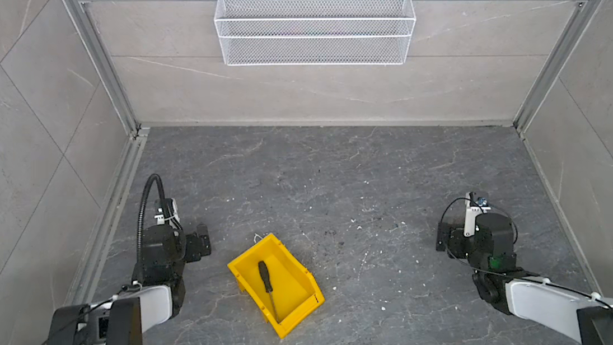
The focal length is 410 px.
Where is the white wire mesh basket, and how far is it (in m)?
(261, 32), 0.904 m
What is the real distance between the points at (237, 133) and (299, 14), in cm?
40.0
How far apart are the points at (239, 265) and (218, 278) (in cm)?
9.6
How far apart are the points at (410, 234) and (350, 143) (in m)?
0.327
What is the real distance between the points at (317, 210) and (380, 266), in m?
0.210
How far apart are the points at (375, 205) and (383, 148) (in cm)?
20.0
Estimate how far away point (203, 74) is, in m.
1.137
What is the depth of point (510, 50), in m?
1.080
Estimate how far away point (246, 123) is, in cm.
127.6
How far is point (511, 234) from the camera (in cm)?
70.3
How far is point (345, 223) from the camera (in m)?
1.018
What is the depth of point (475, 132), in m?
1.228
